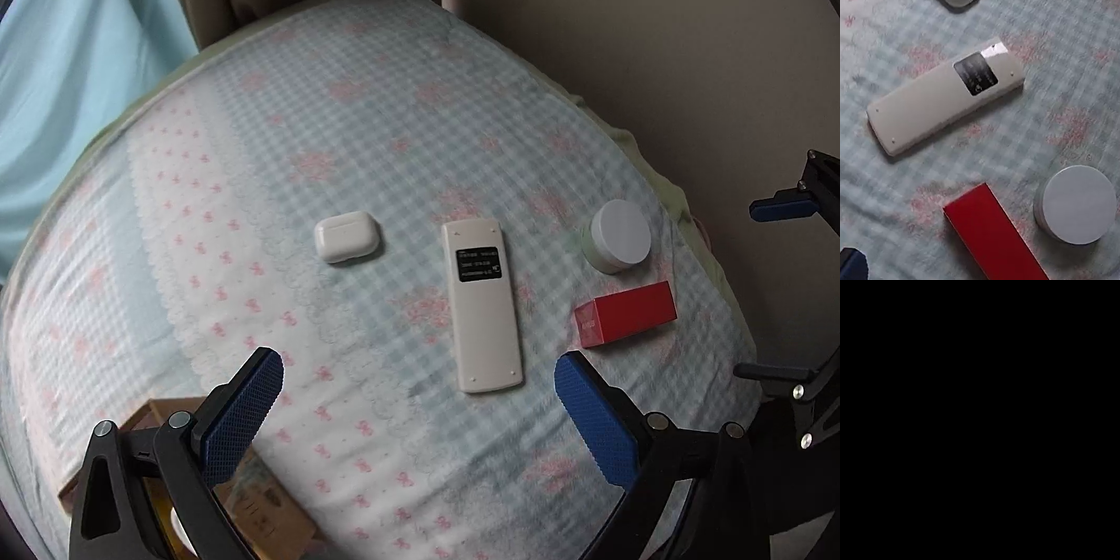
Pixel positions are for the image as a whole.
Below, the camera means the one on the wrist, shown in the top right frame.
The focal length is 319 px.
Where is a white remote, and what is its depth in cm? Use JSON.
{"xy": [946, 96], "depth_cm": 29.3}
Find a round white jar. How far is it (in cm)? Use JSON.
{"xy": [1074, 203], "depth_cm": 26.2}
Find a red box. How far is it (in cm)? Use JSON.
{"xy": [996, 252], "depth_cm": 24.8}
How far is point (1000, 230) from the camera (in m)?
0.250
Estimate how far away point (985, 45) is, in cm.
30.5
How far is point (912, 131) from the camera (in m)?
0.285
